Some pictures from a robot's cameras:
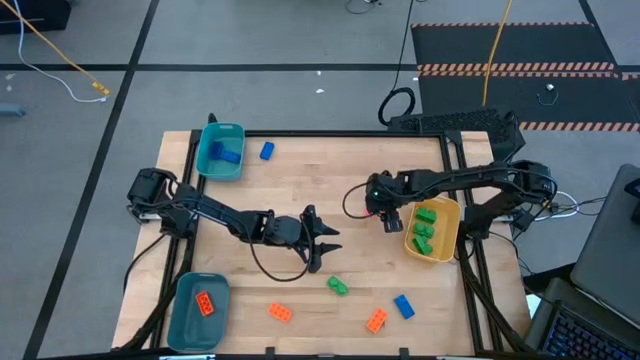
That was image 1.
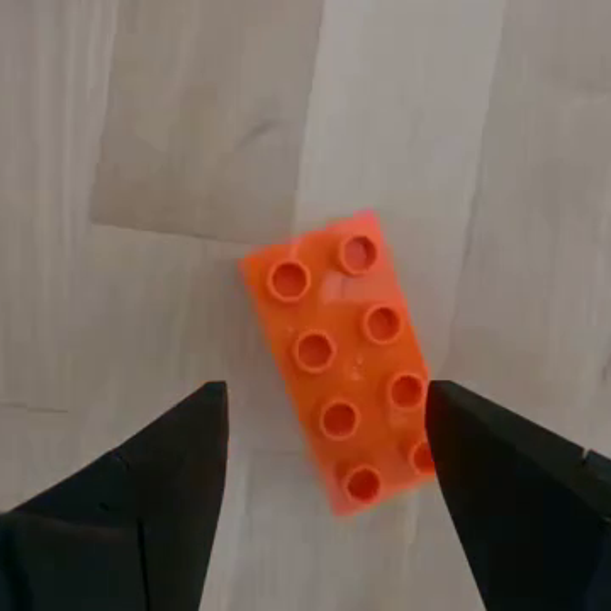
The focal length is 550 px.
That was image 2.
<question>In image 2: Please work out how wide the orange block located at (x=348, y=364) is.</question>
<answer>3.2 centimeters</answer>
